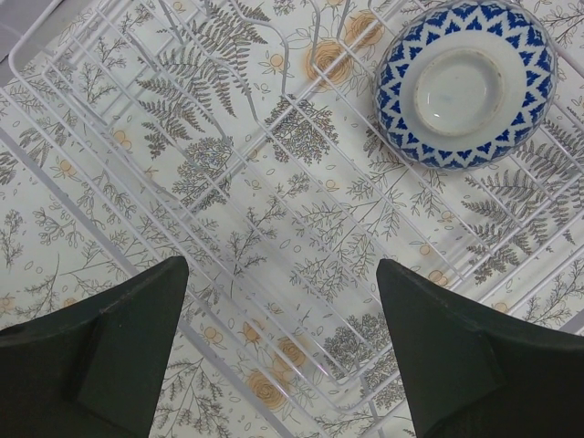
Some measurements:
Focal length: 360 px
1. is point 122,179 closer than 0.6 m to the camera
Yes.
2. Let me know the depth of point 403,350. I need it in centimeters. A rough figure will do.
Roughly 12 cm.
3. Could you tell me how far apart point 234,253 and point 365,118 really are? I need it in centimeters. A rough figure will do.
Roughly 16 cm.
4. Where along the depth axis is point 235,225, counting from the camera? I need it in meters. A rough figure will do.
Roughly 0.31 m.
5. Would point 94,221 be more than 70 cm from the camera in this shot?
No.
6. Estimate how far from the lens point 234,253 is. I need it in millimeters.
Roughly 316 mm.
